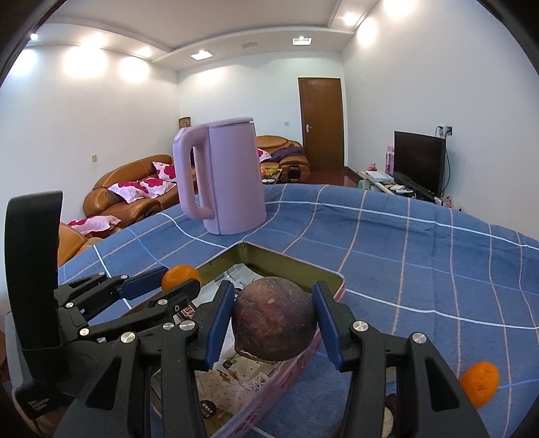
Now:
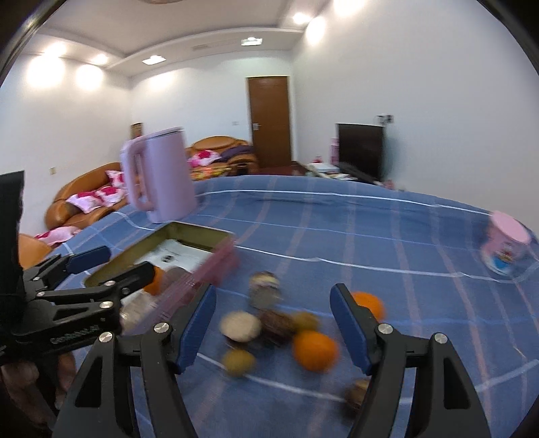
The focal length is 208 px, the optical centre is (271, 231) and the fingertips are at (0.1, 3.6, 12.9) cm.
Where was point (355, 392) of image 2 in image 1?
out of view
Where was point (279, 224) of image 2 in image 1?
[376, 256]
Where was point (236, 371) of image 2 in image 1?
out of view
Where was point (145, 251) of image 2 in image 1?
[208, 277]
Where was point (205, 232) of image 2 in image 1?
[297, 265]
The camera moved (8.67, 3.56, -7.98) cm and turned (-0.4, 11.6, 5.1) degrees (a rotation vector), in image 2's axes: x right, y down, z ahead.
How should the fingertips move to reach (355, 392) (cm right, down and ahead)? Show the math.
Same point in image 1: out of view, so can't triangulate
Depth: about 11.2 cm
Right of the camera: about 6.4 cm
Down from the camera: about 12.2 cm
Offset = (right, down, depth) - fingertips = (6.4, 12.2, 11.2) - (0.1, 3.6, 12.9) = (6.3, 8.6, -1.7) cm
Would closing now pinch that exact spot? no
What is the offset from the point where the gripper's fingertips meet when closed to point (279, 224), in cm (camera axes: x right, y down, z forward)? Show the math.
Same point in image 1: (376, 256)
Lens distortion: too large to triangulate
Depth: about 39.2 cm
Right of the camera = (x - centre x) * depth / focal length = (279 - 271) * 39.2 / 208 = 1.5 cm
Down from the camera = (y - centre y) * depth / focal length = (224 - 231) * 39.2 / 208 = -1.3 cm
Offset = (right, down, depth) - fingertips = (1.5, -1.3, 39.2) - (0.1, 3.6, 12.9) = (1.4, -4.9, 26.3) cm
Would closing now pinch that exact spot? no
